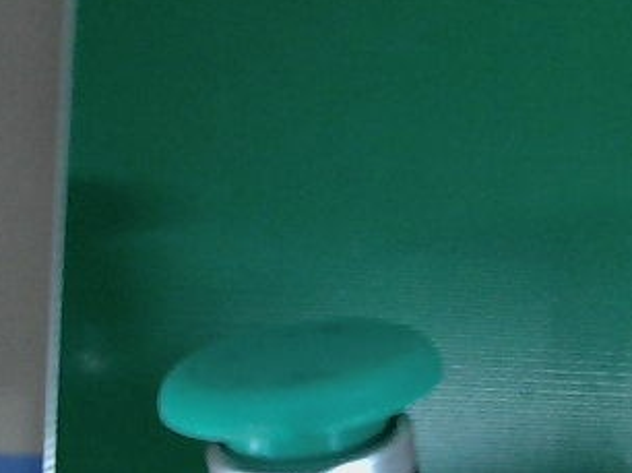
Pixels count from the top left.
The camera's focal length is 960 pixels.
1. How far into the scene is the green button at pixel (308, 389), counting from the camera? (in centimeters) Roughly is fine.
14 cm
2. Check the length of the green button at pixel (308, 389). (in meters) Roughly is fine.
0.05 m
